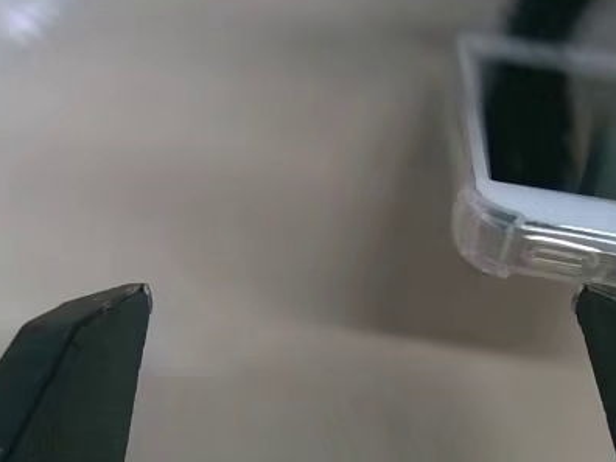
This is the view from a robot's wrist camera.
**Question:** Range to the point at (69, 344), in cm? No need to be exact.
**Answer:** I'd say 7cm.

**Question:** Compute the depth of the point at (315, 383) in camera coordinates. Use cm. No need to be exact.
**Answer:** 13cm.

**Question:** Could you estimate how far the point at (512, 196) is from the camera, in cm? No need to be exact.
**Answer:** About 13cm from the camera.

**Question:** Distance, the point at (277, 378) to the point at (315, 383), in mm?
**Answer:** Around 8mm.

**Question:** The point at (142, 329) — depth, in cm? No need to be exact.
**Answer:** The camera is 10cm from the point at (142, 329).

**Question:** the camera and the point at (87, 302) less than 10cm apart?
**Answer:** yes

